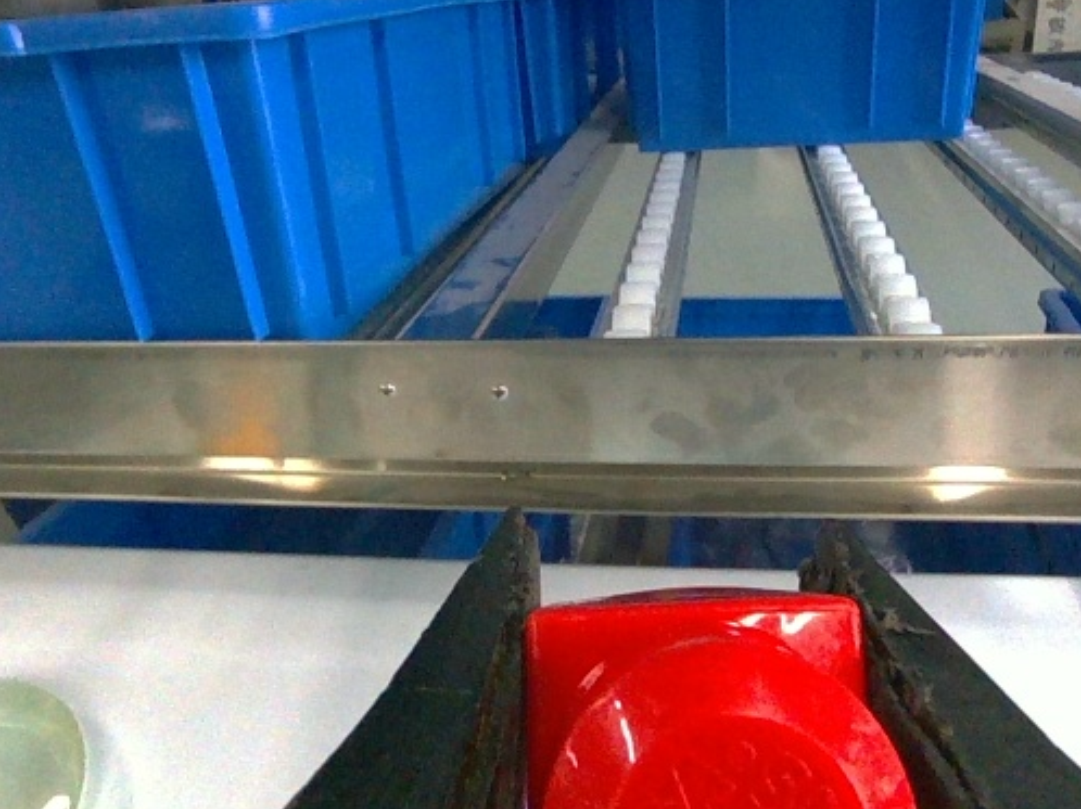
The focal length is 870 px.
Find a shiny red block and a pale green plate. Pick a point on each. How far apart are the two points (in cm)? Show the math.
Shiny red block: pixel (700, 716), depth ~ 6.8 cm
Pale green plate: pixel (1, 742), depth ~ 45.0 cm
Difference across the image ~ 36.6 cm
Depth difference = 45.0 - 6.8 = 38.2 cm
Straight-line distance = sqrt(difference across the image**2 + depth difference**2) = sqrt(36.6**2 + 38.2**2) = 52.9 cm
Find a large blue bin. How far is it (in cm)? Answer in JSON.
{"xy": [222, 172], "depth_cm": 39.5}
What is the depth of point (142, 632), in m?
0.51
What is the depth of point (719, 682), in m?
0.07
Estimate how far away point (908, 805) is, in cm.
6.6
